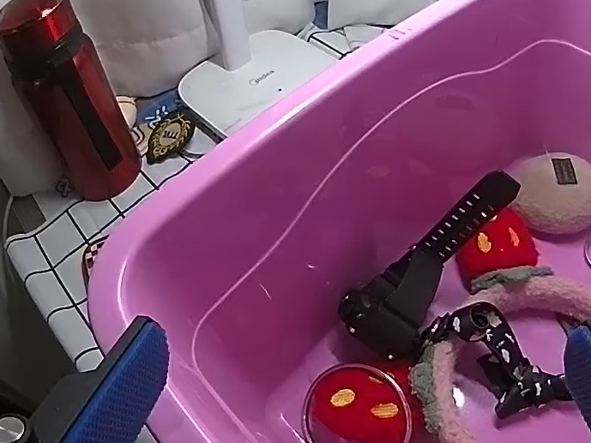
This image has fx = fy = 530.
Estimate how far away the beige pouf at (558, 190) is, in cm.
39.8
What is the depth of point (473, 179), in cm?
38.8
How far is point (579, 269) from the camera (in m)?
0.371
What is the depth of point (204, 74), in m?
0.489
